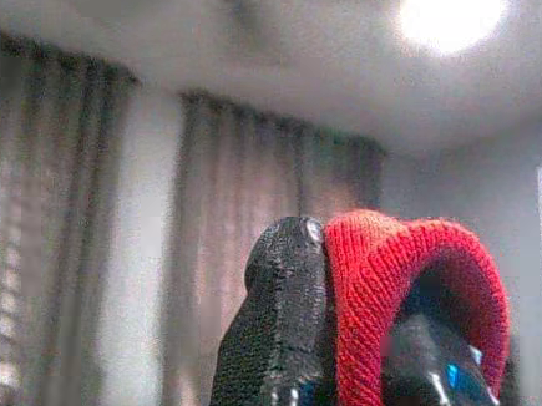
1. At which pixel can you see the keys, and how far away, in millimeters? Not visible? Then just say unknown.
unknown
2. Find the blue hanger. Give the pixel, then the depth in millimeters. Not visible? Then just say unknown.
unknown
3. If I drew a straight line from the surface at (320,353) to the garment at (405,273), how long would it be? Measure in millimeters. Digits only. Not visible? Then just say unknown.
14
